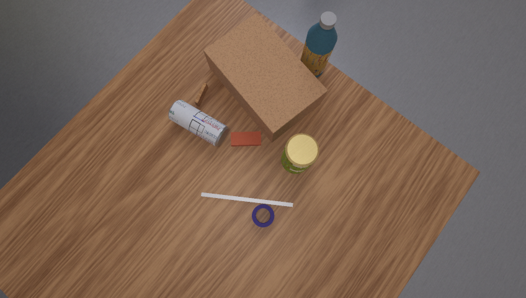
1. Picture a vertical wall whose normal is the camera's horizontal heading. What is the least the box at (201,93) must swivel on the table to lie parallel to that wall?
69°.
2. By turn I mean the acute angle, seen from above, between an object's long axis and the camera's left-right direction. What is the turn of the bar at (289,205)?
7°.
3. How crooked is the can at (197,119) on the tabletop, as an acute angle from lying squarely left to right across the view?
31°.
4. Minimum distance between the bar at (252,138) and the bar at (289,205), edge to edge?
11 cm.
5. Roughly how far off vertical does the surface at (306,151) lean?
90°.
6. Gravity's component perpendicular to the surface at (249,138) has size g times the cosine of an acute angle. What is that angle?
0°.
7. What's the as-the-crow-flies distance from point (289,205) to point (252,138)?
17 cm.
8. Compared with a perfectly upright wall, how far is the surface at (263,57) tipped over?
90°.
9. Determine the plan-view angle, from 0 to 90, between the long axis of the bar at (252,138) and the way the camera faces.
87°.
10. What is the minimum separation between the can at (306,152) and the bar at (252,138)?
5 cm.
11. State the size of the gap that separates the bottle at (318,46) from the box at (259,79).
2 cm.
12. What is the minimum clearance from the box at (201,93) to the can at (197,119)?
1 cm.
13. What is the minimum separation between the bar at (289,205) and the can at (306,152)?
7 cm.
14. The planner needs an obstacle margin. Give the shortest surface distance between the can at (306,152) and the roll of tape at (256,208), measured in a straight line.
9 cm.
